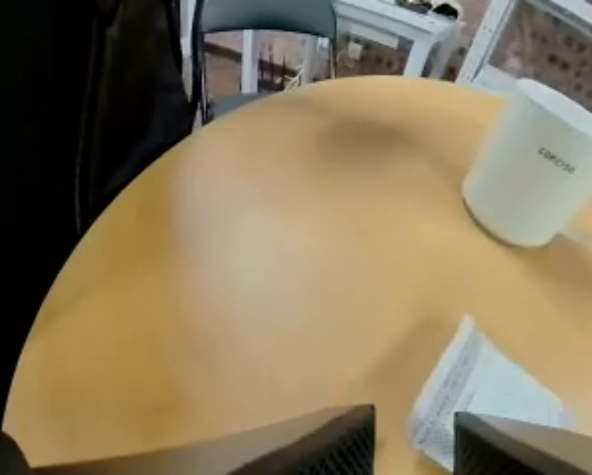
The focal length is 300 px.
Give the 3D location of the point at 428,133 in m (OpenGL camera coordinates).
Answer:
(0.121, 0.105, -0.266)

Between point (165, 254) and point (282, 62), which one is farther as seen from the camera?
point (282, 62)

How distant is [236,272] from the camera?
156 mm

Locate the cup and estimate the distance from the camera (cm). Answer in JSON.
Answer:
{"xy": [543, 165], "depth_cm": 12.0}

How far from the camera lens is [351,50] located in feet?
5.455

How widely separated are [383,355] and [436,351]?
0.088ft

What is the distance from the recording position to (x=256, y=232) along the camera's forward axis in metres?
0.173

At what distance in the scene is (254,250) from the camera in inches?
6.49

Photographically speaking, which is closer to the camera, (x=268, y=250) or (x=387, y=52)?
(x=268, y=250)

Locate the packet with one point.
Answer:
(482, 390)

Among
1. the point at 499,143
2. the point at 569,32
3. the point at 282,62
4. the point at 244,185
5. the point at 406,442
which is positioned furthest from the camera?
the point at 282,62

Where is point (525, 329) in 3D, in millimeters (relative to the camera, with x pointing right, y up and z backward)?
(121, -51, -125)

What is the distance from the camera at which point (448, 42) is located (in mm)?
1102

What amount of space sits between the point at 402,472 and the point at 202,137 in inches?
9.51

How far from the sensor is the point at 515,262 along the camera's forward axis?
0.519ft

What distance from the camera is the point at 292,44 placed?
1.923 metres

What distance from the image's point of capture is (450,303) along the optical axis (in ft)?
0.458

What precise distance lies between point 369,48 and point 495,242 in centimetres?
180.5

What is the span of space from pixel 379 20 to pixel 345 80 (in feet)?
2.518
